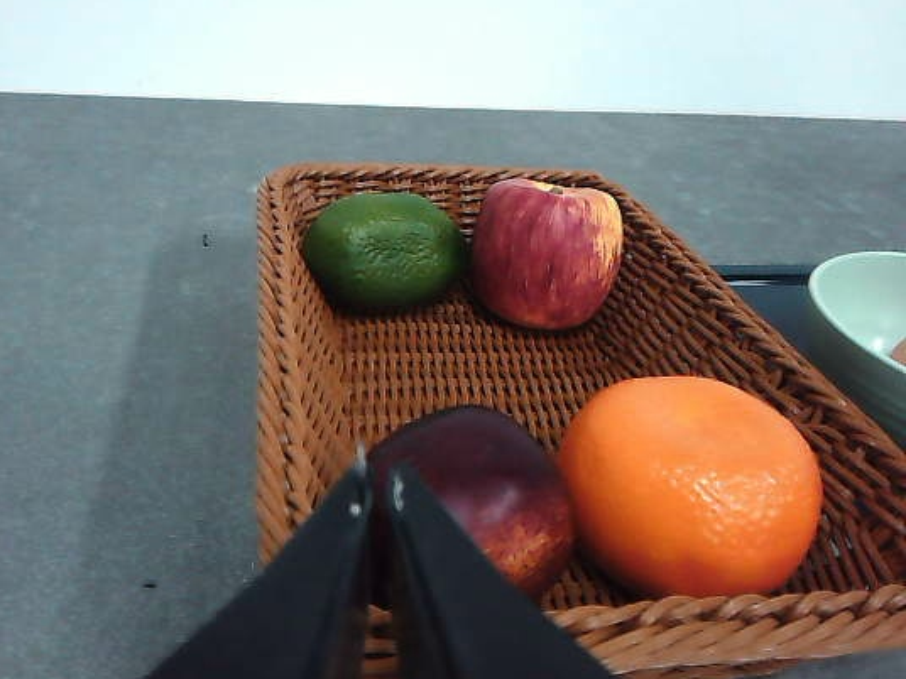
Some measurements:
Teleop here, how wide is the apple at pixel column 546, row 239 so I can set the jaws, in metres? 0.069
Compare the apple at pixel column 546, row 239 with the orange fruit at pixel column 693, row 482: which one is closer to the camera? orange fruit
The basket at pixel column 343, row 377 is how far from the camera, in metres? 0.340
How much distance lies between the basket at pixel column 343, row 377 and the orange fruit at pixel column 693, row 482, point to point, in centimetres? 16.2
